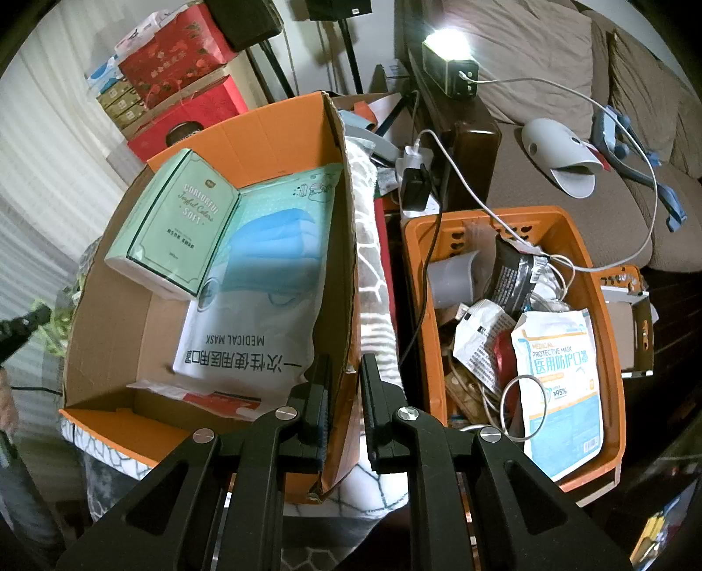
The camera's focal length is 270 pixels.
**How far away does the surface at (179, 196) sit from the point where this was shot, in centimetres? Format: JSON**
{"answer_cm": 19.6}

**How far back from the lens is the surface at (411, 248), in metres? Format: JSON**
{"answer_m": 0.296}

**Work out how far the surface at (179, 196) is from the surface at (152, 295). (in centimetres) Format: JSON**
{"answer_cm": 13.1}

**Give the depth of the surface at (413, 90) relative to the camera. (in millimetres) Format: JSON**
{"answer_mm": 555}

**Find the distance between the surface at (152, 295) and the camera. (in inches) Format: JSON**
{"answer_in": 10.0}

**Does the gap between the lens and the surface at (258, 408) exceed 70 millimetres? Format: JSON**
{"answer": true}

